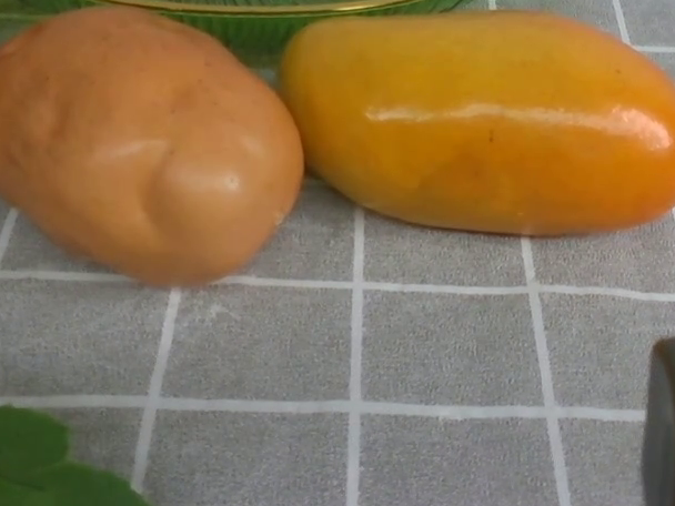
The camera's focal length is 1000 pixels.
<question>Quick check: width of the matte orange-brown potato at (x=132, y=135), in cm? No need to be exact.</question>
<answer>9 cm.</answer>
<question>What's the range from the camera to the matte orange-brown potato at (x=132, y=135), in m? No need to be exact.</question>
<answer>0.23 m.</answer>
